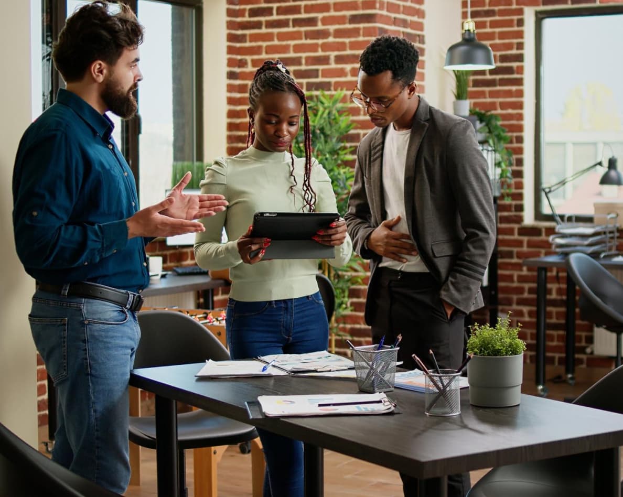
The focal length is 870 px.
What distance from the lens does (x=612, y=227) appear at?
566 cm

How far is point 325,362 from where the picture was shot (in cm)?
247

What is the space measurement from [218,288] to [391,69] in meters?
3.11

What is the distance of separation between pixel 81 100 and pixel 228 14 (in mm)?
3765

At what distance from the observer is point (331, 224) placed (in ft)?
8.46

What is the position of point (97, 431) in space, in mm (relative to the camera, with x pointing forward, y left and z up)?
(2172, 537, -460)

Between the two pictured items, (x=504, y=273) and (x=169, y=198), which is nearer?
(x=169, y=198)

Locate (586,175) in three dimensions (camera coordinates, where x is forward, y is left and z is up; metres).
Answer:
(6.16, -1.96, 0.52)

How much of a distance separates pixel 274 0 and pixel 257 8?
14 centimetres

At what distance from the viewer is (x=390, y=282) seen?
2840 millimetres

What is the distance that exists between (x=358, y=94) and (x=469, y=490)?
130cm

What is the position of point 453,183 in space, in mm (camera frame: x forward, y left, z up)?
(2738, -450, 205)

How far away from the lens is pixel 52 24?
481cm

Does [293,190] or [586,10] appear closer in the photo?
[293,190]

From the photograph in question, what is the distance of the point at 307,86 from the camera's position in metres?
5.58

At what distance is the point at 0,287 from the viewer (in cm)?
249

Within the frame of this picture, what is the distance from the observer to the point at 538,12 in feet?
20.2

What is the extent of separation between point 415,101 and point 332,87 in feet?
8.93

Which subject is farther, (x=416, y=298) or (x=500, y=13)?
(x=500, y=13)

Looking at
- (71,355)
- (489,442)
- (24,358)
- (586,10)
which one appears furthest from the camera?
(586,10)

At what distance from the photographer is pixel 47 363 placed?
7.18 ft

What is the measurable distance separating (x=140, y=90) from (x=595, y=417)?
4160 millimetres

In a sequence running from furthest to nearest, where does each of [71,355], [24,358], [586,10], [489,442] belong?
[586,10] → [24,358] → [71,355] → [489,442]
